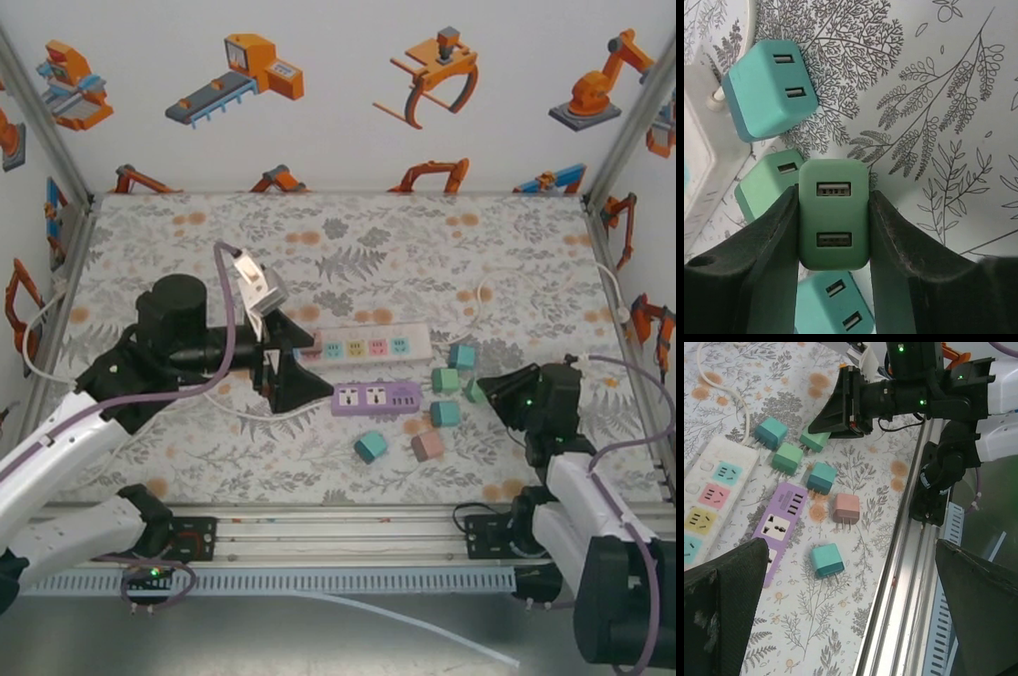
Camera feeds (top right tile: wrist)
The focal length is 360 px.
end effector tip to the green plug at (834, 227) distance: 0.9 inches.
